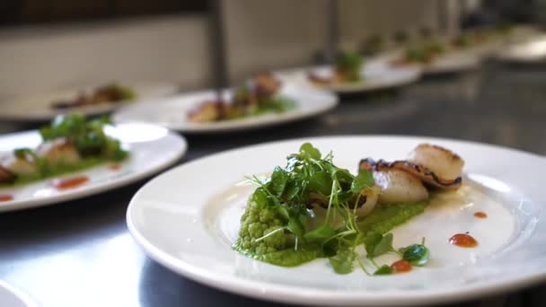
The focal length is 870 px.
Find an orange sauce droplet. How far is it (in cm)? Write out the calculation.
Position in the image: (69, 182)
Endpoints: (52, 185), (88, 179)
Span in the image = √((88 − 52)² + (185 − 179)²) = 36 px
True span ≈ 3.0 cm
Depth = focal length × true span ÷ span in the image = 870 × 3.0 ÷ 36 = 72.5 cm
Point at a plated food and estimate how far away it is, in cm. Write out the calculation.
Position in the image: (345, 209)
Endpoints: (239, 231), (460, 186)
Span in the image = √((460 − 239)² + (231 − 186)²) = 226 px
True span ≈ 14.6 cm
Depth = focal length × true span ÷ span in the image = 870 × 14.6 ÷ 226 = 56.2 cm
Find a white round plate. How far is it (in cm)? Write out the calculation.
Position in the image: (193, 100)
Endpoints: (112, 118), (337, 103)
Span in the image = √((337 − 112)² + (118 − 103)²) = 225 px
True span ≈ 24.7 cm
Depth = focal length × true span ÷ span in the image = 870 × 24.7 ÷ 225 = 95.5 cm
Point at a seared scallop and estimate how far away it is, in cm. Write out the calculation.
Position in the image: (437, 161)
Endpoints: (412, 151), (462, 171)
Span in the image = √((462 − 412)² + (171 − 151)²) = 54 px
True span ≈ 3.9 cm
Depth = focal length × true span ÷ span in the image = 870 × 3.9 ÷ 54 = 62.8 cm
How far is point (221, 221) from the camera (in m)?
0.595
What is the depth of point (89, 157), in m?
0.771
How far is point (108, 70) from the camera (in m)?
1.457
